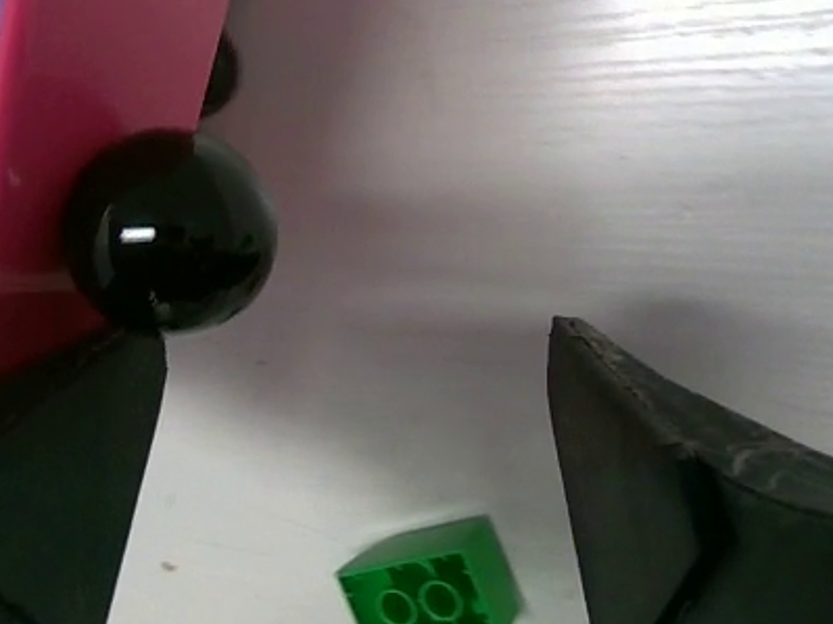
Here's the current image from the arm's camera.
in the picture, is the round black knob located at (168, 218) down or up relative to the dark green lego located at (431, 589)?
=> Up
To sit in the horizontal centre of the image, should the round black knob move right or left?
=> Right
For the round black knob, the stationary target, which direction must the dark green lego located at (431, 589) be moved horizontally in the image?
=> Left
